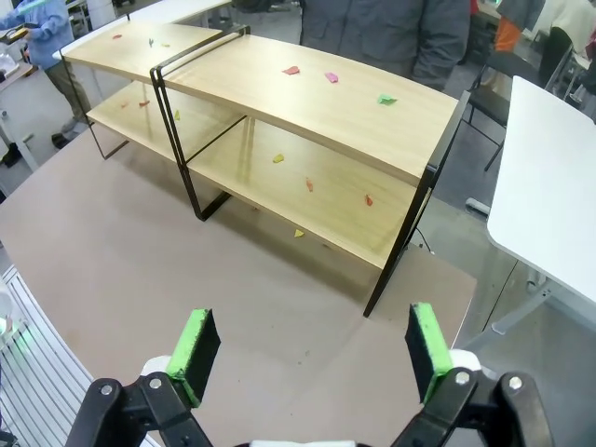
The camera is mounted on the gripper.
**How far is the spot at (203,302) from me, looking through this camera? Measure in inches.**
23.7 in

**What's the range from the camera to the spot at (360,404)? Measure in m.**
0.496 m

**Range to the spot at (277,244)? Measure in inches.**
26.9 in

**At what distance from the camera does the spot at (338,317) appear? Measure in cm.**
59.1 cm

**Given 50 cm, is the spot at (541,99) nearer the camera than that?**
nope

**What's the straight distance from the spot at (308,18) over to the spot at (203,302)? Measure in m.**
0.800 m

